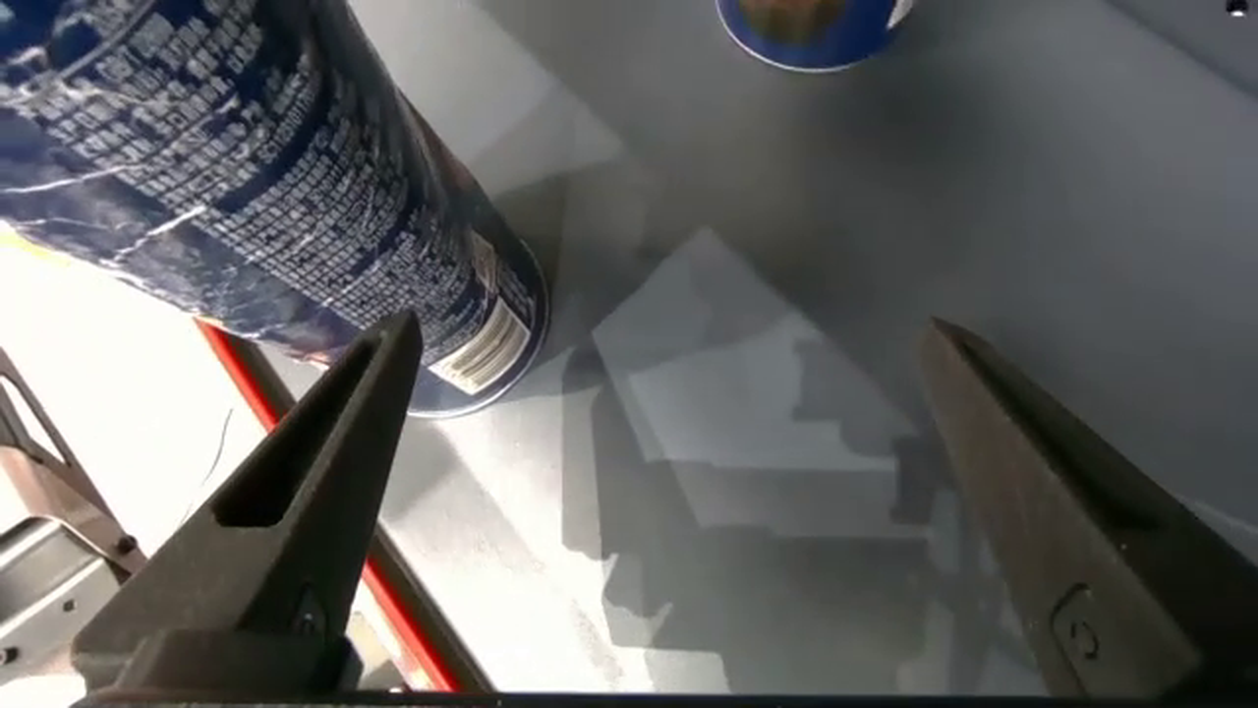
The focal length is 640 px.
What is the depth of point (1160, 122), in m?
0.216
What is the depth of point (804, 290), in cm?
21.6
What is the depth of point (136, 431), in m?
0.233
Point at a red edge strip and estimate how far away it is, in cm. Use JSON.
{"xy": [400, 620], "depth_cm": 19.4}
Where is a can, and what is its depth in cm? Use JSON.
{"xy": [810, 36], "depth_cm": 21.9}
